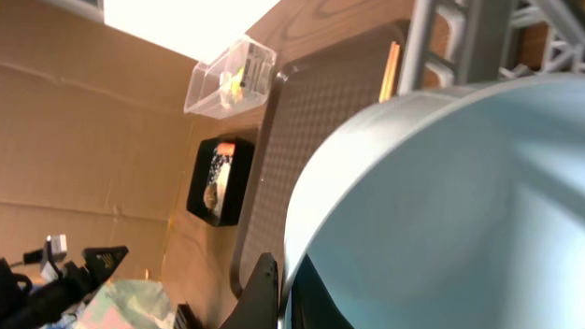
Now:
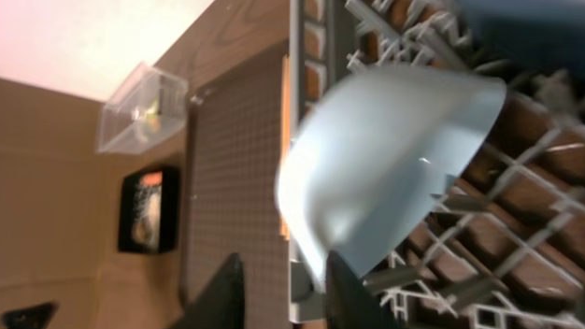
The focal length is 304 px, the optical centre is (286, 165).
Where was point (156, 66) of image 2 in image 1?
[247, 34]
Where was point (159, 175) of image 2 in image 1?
[232, 146]
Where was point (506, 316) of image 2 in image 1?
out of view
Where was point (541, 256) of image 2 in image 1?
out of view
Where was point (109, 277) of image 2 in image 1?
[178, 227]
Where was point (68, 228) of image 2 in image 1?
[152, 174]
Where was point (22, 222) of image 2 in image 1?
[117, 162]
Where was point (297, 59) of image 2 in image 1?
[416, 59]
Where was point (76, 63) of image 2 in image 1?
[177, 20]
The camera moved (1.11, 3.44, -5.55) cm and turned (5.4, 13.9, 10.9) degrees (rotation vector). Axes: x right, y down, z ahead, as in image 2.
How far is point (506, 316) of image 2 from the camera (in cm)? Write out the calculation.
In image 1: out of view, so can't triangulate
Depth by eye ~ 20.4 cm
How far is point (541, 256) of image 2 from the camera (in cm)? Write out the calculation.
In image 1: out of view, so can't triangulate
Depth by eye ~ 19.6 cm
